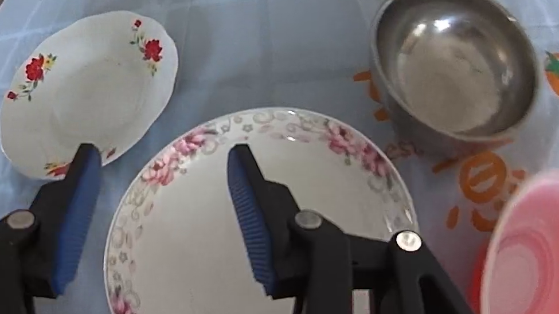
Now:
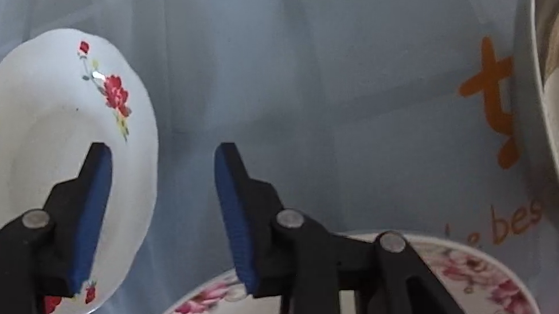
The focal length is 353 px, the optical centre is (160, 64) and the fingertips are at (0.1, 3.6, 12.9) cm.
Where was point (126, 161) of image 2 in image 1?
[150, 86]
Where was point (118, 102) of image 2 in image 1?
[153, 55]
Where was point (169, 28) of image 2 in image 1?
[188, 29]
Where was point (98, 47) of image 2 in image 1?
[148, 23]
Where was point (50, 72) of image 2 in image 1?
[105, 36]
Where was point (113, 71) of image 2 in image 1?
[155, 37]
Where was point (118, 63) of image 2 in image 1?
[161, 33]
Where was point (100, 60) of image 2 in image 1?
[146, 31]
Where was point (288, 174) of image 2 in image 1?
[245, 104]
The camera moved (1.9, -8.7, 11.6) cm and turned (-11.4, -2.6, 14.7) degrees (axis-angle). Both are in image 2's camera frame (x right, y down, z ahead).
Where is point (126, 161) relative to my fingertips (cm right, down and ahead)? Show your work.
In image 1: (150, 86)
Lens distortion: small
Without the rotation = (150, 86) rotated by (11.4, 2.6, -14.7) degrees = (163, 16)
Parallax in y = 16 - 161 = -145 px
Pixels from centre = 16 - 64 = -48 px
Depth = (focal length · move down - pixels from centre · move ahead) / parallax = (353 · (-8.7) - (-48) · 11.6) / (-145) = (-3071.1 - (-556.8)) / (-145) = -2514.3 / (-145) = 17.3 cm
Right of the camera ≈ -1.7 cm
Down from the camera ≈ 4.9 cm
From the fingertips = (right, down, depth) - fingertips = (-1.7, 4.9, 17.3) - (0.1, 3.6, 12.9) = (-1.8, 1.3, 4.4) cm
Between the fingers? no
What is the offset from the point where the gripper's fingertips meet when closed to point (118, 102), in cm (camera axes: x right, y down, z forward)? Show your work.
In image 1: (153, 55)
Lens distortion: small
Without the rotation = (153, 55) rotated by (11.4, 2.6, -14.7) degrees = (158, -16)
Parallax in y = -16 - 102 = -118 px
Pixels from centre = -16 - 64 = -80 px
Depth = (focal length · move down - pixels from centre · move ahead) / parallax = (353 · (-8.7) - (-80) · 11.6) / (-118) = (-3071.1 - (-928)) / (-118) = -2143.1 / (-118) = 18.2 cm
Right of the camera = (x - centre x) · depth / focal length = (118 - 160) · 18.2 / 353 = -2.2 cm
Down from the camera = (y - centre y) · depth / focal length = (102 - 64) · 18.2 / 353 = 2.0 cm
From the fingertips = (right, down, depth) - fingertips = (-2.2, 2.0, 18.2) - (0.1, 3.6, 12.9) = (-2.3, -1.6, 5.3) cm
Between the fingers? no
